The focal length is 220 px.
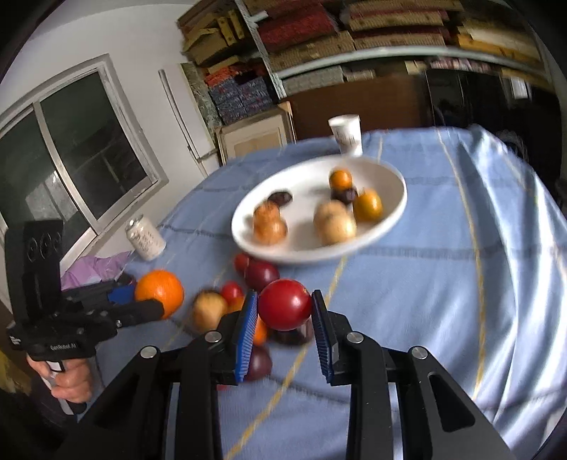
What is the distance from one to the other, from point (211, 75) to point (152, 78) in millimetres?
496

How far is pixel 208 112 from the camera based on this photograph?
4.826 feet

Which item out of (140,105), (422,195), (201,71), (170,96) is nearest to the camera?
(422,195)

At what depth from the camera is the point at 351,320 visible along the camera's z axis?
0.185m

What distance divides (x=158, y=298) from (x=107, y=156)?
4.949ft

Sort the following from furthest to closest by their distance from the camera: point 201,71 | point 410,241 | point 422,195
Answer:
point 201,71, point 422,195, point 410,241

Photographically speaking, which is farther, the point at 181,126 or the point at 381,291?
the point at 181,126

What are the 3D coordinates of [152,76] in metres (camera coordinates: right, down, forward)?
(-0.942, -1.177, 1.000)

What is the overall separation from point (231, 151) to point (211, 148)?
7.81 inches

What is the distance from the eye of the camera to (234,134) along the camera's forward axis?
1455 millimetres

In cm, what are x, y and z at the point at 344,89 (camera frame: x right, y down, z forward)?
(34.7, -88.2, 100.6)

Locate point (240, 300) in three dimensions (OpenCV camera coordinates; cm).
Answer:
(-4.4, 5.9, 21.0)

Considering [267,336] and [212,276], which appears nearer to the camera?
[267,336]

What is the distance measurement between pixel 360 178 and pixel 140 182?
1.464 meters

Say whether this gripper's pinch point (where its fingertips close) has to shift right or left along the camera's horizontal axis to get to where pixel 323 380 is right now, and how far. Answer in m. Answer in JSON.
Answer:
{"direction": "right", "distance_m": 0.031}

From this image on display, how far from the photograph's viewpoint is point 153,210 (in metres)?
1.260

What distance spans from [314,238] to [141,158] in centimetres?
148.0

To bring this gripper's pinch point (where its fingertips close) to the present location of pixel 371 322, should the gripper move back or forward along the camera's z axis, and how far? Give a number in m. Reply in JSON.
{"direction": "forward", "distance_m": 0.046}

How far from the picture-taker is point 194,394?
0.050 meters

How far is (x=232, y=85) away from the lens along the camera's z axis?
1.322 m

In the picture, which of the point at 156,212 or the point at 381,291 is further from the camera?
the point at 156,212

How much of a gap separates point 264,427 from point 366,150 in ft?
1.722

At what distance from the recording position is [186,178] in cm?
144.9

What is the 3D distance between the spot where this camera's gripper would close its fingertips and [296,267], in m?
0.129

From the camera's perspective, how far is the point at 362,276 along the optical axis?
217 mm

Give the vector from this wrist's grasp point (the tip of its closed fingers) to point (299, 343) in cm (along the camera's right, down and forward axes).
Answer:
(1.1, 4.8, 3.8)

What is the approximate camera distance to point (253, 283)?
0.227m
